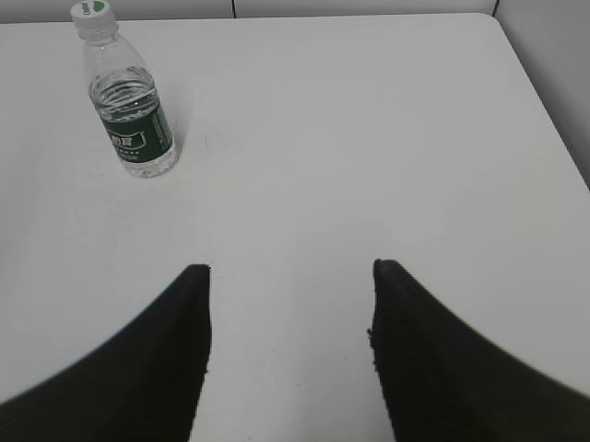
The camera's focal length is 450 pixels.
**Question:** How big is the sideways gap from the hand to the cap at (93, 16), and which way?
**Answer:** Taken left-right from the claw, the cap at (93, 16) is located 5.4 in to the left.

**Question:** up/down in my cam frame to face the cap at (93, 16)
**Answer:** For the jaws to point directly at the cap at (93, 16), the camera frame direction is up.

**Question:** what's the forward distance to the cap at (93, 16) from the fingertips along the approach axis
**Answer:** Along the gripper's pointing direction, the cap at (93, 16) lies ahead of the fingertips by 10.2 in.

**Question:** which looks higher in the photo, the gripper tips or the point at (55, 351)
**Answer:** In the photo, the gripper tips appear higher than the point at (55, 351).

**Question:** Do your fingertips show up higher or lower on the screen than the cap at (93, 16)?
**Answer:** In the frame, the fingertips appear lower than the cap at (93, 16).

